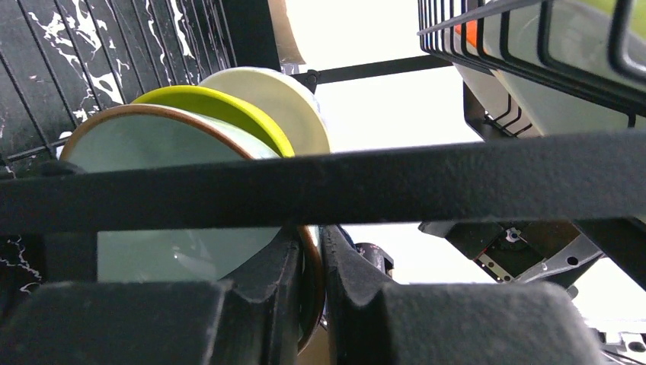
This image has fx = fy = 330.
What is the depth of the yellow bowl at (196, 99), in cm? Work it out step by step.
Real size ≈ 6.8 cm
Opposite edges: (155, 89), (287, 137)
Size in the image = sqrt((287 - 155)^2 + (137 - 89)^2) = 140 px
Depth = focal length * real size / size in the image = 330 * 6.8 / 140 = 16.0 cm
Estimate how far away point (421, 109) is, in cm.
69.8
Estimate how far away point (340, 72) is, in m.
0.298
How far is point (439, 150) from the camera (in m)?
0.045
